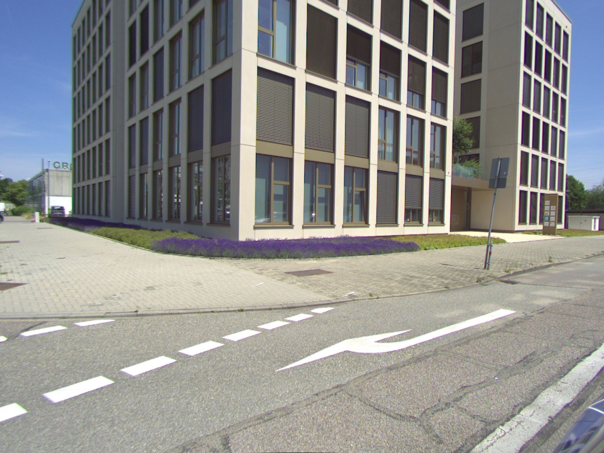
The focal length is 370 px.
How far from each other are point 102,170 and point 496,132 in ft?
120

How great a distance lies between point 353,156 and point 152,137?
508 inches

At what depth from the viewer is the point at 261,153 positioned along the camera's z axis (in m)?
16.0

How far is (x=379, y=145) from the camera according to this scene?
71.6ft

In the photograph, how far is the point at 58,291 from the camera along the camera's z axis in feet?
23.9

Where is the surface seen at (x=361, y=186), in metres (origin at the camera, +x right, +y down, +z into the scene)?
(3.32, -2.17, 20.93)

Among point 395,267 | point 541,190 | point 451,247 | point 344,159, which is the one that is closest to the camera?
point 395,267

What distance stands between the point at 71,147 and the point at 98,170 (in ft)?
45.9

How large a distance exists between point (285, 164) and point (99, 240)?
920 centimetres

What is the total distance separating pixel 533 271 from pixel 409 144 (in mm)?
12743

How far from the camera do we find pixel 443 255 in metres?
15.1

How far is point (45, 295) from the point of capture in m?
7.02

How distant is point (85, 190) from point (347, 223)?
32.2m

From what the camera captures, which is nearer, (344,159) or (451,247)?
(451,247)

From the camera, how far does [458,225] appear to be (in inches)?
1389

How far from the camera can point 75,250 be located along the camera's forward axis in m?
13.3

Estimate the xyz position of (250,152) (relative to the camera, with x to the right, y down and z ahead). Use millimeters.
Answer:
(-2140, -2977, 15575)

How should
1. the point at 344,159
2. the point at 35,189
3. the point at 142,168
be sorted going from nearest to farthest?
the point at 344,159, the point at 142,168, the point at 35,189

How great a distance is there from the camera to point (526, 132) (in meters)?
35.4

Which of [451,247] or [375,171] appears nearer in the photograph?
[451,247]

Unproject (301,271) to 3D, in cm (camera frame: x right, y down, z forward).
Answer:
(-3, 117, 1004)

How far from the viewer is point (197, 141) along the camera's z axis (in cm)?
1874

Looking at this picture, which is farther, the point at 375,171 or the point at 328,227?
the point at 375,171
